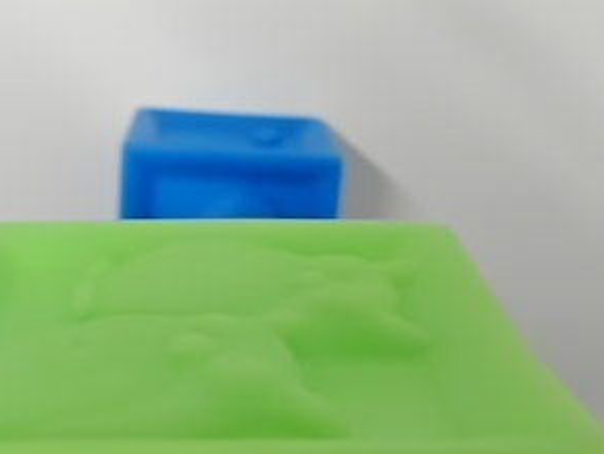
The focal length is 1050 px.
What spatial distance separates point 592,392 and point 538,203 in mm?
62

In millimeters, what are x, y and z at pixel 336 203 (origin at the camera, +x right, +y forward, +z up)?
(8, 259, 6)

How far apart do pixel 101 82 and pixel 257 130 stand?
0.047m

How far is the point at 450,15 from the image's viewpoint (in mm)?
295

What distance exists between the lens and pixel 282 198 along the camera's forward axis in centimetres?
25.6

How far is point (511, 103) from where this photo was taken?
30.2 cm

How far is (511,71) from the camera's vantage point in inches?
11.82

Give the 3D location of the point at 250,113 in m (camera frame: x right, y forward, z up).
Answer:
(-0.014, 0.296, 0.032)

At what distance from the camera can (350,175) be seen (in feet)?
0.997

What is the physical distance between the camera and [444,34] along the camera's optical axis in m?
0.296

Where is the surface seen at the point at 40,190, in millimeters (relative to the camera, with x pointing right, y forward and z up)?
(-75, 297, 10)

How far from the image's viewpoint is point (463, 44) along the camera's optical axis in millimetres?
297

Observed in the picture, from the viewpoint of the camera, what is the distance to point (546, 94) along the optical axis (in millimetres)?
303

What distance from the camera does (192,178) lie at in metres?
0.253
